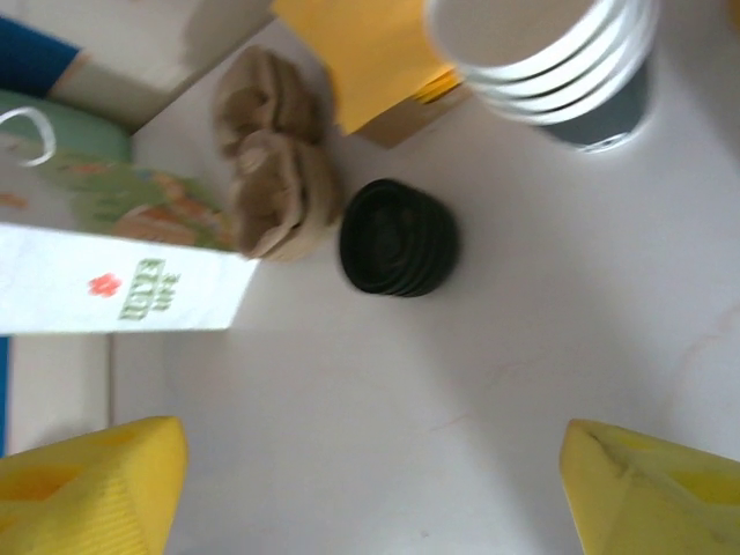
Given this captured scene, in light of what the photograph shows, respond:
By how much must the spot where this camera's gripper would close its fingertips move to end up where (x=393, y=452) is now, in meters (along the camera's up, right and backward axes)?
(-0.120, 0.022, -0.304)

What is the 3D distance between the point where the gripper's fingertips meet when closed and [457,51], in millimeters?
180

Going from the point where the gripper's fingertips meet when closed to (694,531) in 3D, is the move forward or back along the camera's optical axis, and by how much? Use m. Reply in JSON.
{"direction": "back", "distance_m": 0.037}

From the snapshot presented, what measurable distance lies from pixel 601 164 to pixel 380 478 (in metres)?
0.31

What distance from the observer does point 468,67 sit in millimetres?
202

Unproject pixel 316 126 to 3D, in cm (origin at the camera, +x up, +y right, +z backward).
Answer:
(15.5, -5.3, -46.5)

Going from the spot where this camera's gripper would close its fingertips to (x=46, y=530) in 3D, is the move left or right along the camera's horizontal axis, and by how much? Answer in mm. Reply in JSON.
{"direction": "left", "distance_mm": 41}

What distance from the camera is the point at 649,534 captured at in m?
0.07

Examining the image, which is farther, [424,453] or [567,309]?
[424,453]

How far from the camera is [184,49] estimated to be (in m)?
0.63

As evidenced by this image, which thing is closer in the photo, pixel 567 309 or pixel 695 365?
pixel 695 365

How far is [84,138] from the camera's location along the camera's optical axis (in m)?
0.72

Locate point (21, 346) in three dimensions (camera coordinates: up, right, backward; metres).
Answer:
(-0.113, -0.569, -0.738)

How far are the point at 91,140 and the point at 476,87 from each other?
0.73 m

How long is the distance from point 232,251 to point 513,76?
0.39m

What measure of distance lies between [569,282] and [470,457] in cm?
15.4

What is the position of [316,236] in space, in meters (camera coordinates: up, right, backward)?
(0.037, -0.046, -0.407)

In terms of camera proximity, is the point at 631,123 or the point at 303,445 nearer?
the point at 631,123

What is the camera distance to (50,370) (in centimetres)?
76.2

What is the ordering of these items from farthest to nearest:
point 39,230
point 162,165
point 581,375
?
point 162,165 > point 39,230 > point 581,375

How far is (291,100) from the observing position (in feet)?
1.40

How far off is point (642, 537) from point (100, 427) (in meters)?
0.93

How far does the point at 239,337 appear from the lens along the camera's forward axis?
0.55 m

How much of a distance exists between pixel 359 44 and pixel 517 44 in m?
0.23

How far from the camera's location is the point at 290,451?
1.575ft

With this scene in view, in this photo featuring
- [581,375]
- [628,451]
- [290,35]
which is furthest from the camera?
[290,35]

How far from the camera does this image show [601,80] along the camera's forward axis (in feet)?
0.68
